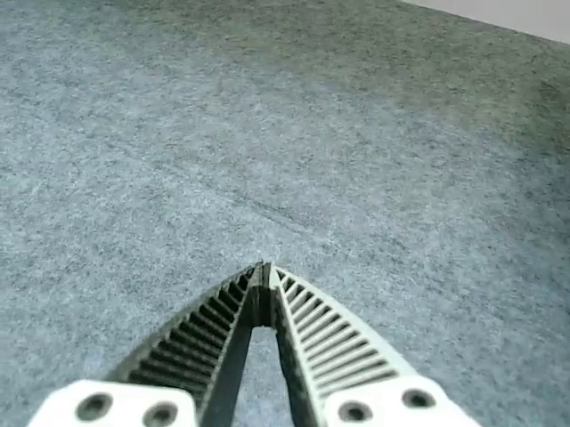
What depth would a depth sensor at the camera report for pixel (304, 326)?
3.9in
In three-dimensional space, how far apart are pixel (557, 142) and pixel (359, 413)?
10.8in
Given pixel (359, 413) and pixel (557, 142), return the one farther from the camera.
Pixel (557, 142)
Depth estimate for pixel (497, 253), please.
8.5in
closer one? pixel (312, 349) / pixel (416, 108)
Pixel (312, 349)
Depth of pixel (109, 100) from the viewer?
11.2in
